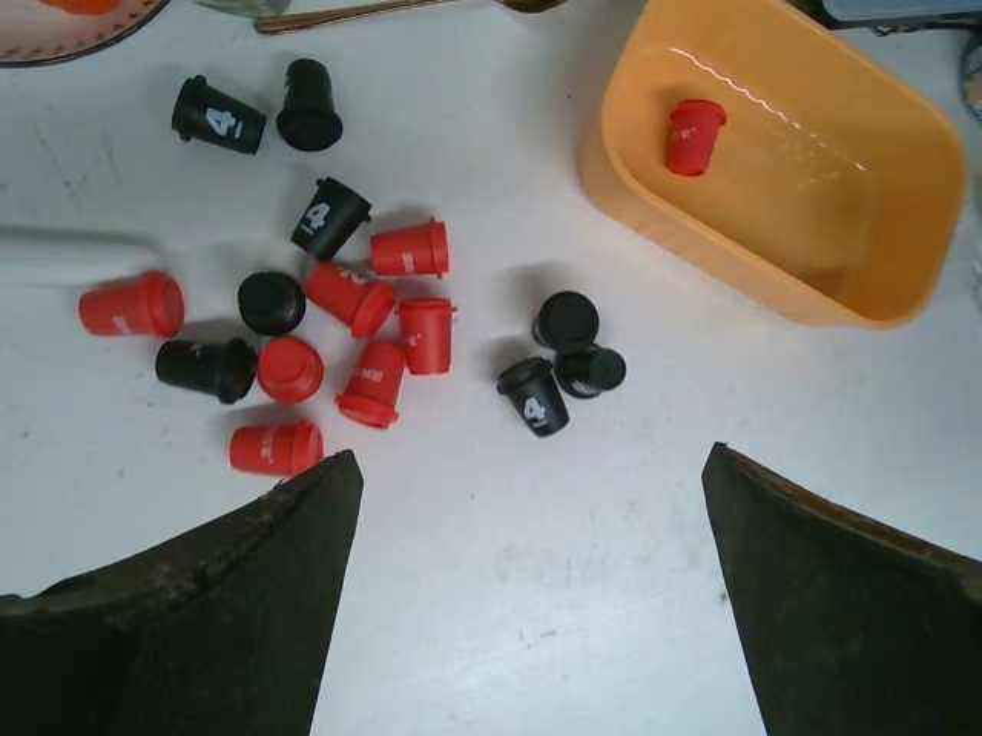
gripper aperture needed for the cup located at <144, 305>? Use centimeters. Maybe 2.8 centimeters.
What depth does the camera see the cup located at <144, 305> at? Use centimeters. I'd say 30.4 centimeters.
